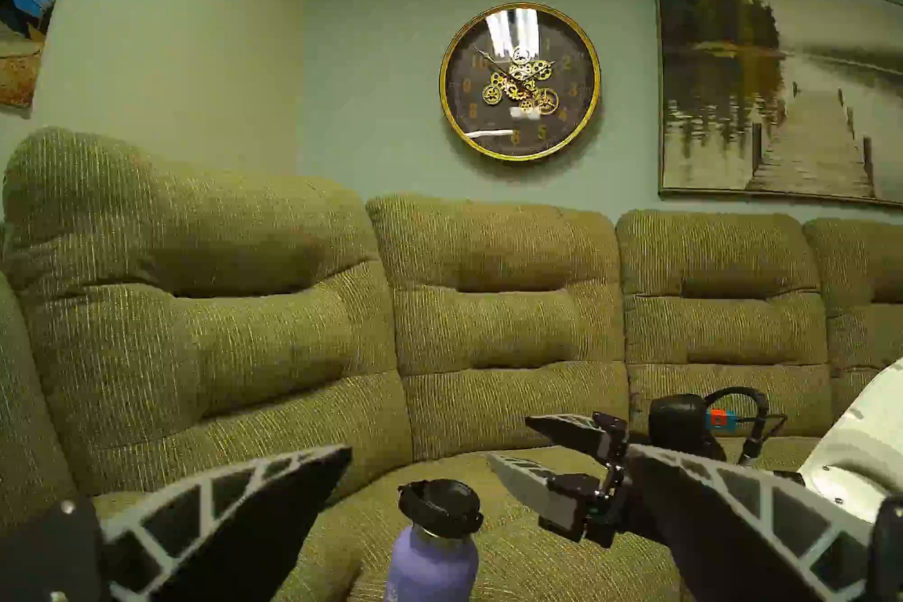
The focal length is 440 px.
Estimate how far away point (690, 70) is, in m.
1.521
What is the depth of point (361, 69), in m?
1.707
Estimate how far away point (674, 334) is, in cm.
124.3
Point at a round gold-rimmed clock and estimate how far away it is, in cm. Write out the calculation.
Location: (521, 68)
Endpoints: (439, 82), (600, 82)
Span in pixels = 600 − 439 = 161 px
Real span ≈ 60.1 cm
Distance from the camera = focal length × real span ÷ span in pixels = 440 × 60.1 ÷ 161 = 164.2 cm
